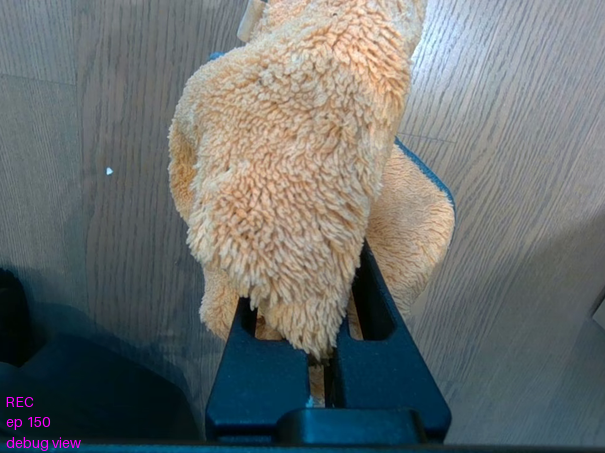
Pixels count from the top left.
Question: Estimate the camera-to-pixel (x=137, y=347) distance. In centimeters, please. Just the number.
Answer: 51

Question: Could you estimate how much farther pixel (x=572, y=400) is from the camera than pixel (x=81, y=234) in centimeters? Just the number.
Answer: 10

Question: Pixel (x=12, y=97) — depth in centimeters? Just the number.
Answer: 38

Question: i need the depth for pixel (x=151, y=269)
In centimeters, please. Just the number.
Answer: 46

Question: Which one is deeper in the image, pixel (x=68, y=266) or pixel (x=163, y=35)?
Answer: pixel (x=68, y=266)

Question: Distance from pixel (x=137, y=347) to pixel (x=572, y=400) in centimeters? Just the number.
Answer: 57

